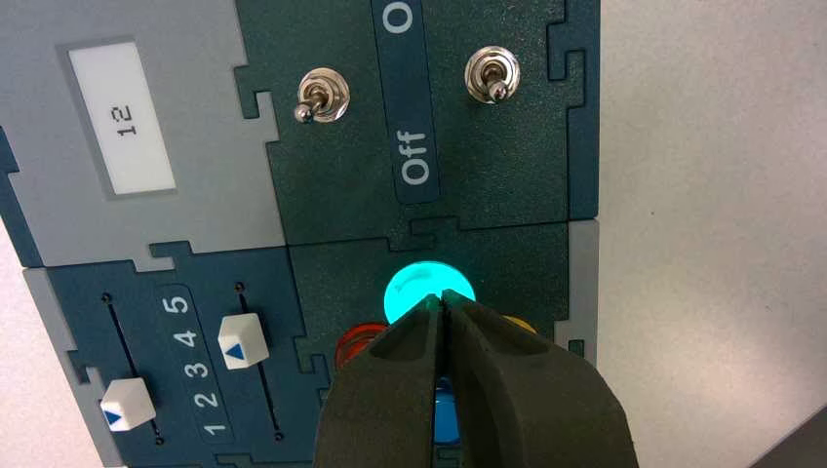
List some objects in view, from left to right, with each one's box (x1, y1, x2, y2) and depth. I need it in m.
1. control panel board: [0, 0, 600, 468], 0.152 m
2. small display screen: [68, 42, 176, 195], 0.142 m
3. metal toggle switch: [294, 67, 350, 123], 0.136 m
4. metal toggle switch: [464, 46, 521, 103], 0.130 m

